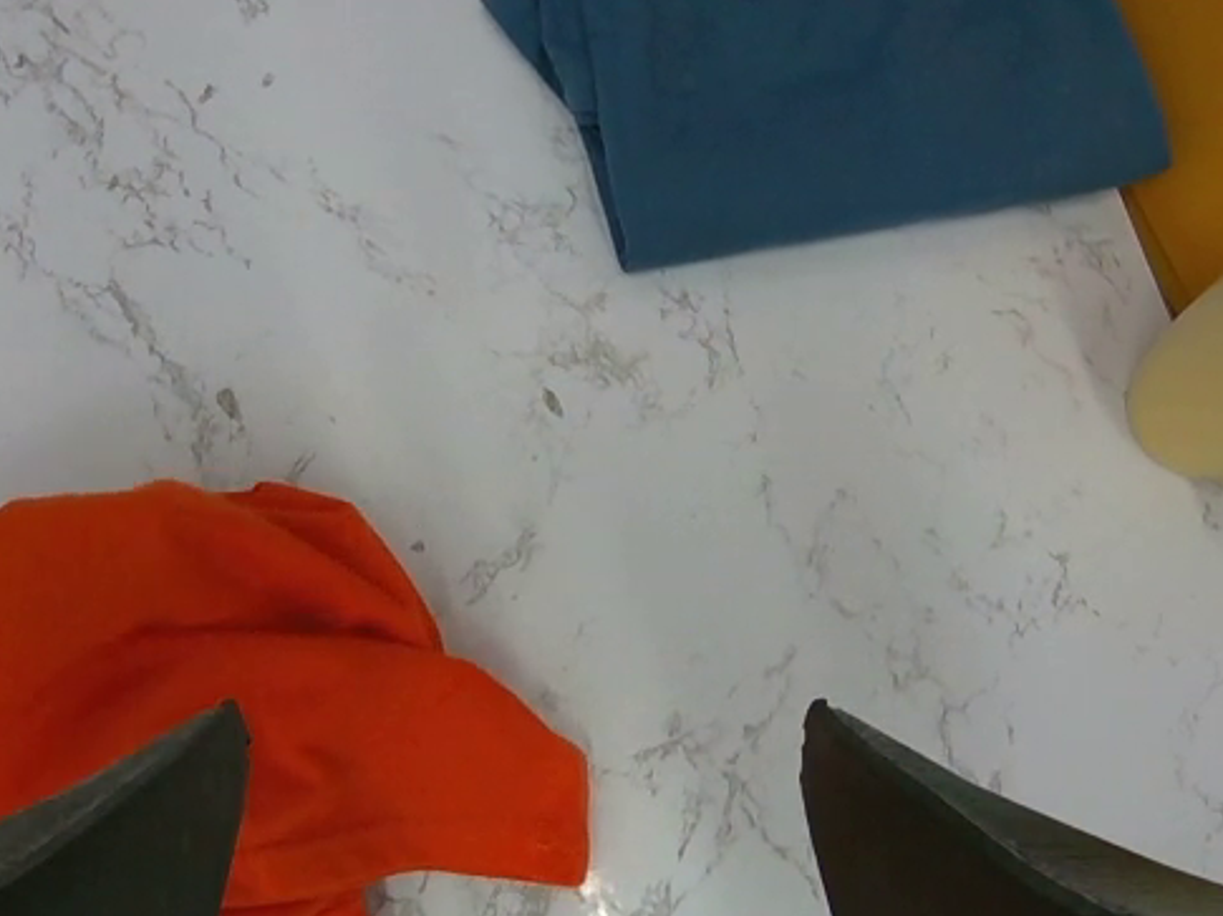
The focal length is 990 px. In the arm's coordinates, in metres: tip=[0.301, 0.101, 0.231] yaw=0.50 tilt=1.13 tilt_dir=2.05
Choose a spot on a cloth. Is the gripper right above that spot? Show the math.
Cloth: at (757, 114)
Spot straight below the gripper: (502, 807)
Gap right in the image: about 0.107 m
Gap up in the image: about 0.284 m
Image right, in the arm's axes = (cos(yaw), sin(yaw)) = (cos(0.50), sin(0.50)) = (0.878, 0.479)
Image up, in the arm's axes = (-sin(yaw), cos(yaw)) = (-0.479, 0.878)
Move = gap right * image right + gap up * image up = 0.107 * (0.878, 0.479) + 0.284 * (-0.479, 0.878) = (-0.042, 0.301) m
Target = tip + move = (0.301, 0.101) + (-0.042, 0.301) = (0.259, 0.402) m
Length of the move = sqrt((-0.042)^2 + 0.301^2) = 0.304 m
Lined up (within 0.02 m)? 0.304 >= 0.02, so no
